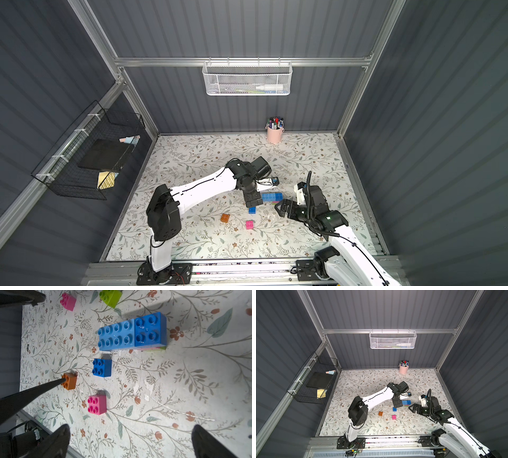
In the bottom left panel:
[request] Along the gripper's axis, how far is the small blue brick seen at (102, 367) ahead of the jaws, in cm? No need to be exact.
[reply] 14 centimetres.
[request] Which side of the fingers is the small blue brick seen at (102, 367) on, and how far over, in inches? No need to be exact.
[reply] Left 2 inches.
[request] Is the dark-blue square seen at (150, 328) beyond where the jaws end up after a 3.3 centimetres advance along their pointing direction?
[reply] Yep.
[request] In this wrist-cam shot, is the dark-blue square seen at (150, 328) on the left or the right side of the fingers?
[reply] Right.
